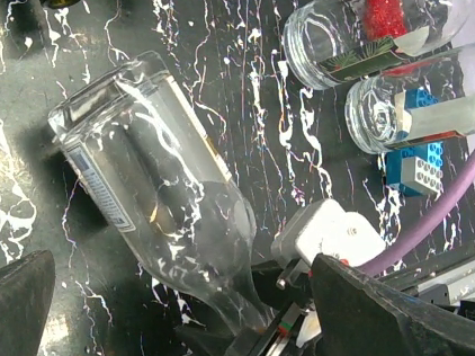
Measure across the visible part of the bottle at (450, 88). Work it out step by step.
Real size ≈ 8.8 cm
Edge pixels: (440, 53), (465, 135)
Apparent size = √((465 − 440)² + (135 − 53)²) = 86 px
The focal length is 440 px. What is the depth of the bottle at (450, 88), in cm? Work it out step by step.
Distance = focal length × real size / apparent size = 440 × 8.8 / 86 = 45.0 cm
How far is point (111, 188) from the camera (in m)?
0.265
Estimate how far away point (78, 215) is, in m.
0.326
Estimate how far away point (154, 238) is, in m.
0.275
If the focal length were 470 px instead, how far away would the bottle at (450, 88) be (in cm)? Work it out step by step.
Distance = focal length × real size / apparent size = 470 × 8.8 / 86 = 48.1 cm
